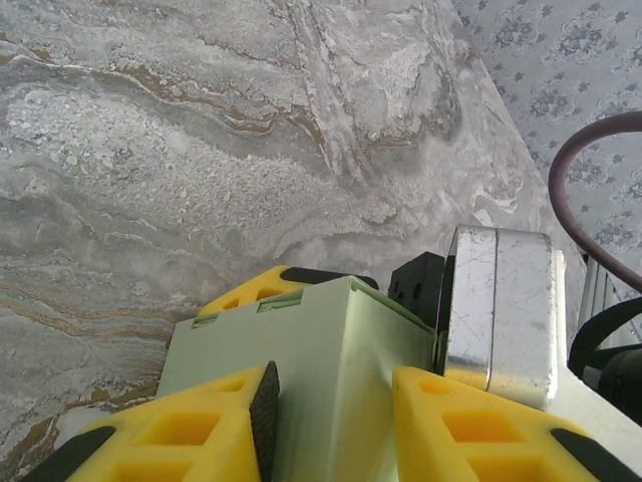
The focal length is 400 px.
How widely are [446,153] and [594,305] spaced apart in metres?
0.355

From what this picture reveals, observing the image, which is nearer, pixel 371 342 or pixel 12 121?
pixel 371 342

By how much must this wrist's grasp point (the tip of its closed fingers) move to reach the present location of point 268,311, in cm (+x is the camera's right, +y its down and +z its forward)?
(-1.8, -1.5, 1.9)

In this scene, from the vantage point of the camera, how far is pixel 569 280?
0.510m

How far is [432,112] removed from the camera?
1.258 feet

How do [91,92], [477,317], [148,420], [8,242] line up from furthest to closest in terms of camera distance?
[91,92] → [8,242] → [477,317] → [148,420]

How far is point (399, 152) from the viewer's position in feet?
1.053

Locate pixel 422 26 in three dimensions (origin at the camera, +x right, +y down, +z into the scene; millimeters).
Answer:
(107, -236, 430)

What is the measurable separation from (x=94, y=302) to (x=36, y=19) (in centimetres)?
12.1

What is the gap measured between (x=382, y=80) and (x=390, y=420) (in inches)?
11.98

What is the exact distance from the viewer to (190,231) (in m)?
0.181

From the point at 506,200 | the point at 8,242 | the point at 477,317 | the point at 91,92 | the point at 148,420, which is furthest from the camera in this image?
the point at 506,200

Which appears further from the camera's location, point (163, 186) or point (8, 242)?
point (163, 186)

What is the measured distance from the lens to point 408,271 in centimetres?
15.9

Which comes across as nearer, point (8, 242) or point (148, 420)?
point (148, 420)

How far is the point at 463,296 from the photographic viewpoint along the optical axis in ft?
0.298

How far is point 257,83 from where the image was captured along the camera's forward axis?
0.775 ft

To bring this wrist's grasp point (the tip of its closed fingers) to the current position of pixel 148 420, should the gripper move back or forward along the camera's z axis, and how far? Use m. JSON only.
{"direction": "back", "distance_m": 0.028}

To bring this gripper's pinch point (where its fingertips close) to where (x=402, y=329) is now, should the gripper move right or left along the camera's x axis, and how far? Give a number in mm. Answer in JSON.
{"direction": "right", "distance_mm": 19}

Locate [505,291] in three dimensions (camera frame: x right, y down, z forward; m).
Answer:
(0.041, 0.011, 0.090)

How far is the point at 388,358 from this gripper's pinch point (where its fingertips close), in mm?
16

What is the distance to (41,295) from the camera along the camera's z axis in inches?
5.38

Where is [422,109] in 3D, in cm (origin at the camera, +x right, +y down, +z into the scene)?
(9.1, -12.4, 37.1)

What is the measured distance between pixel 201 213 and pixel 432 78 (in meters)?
0.318

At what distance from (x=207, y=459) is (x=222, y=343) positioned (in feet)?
0.237

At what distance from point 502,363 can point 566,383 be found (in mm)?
16

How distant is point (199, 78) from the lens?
0.209 m
